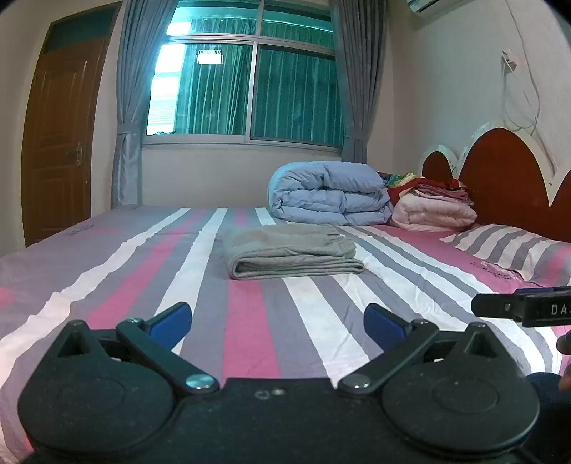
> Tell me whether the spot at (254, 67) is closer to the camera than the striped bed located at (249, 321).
no
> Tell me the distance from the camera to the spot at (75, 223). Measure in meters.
About 1.7 m.
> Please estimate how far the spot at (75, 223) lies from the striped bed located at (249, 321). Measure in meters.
Looks like 2.1 m.
